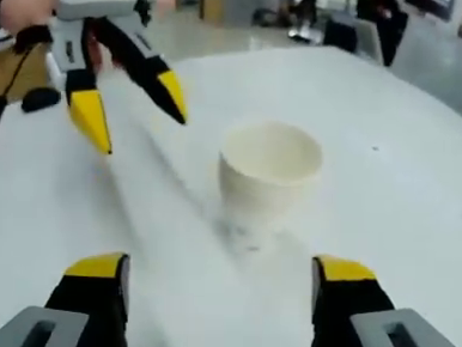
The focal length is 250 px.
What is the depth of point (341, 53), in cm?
91.7
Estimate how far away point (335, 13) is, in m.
3.805
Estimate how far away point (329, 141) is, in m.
0.382
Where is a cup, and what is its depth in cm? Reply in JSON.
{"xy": [269, 165], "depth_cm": 16.6}
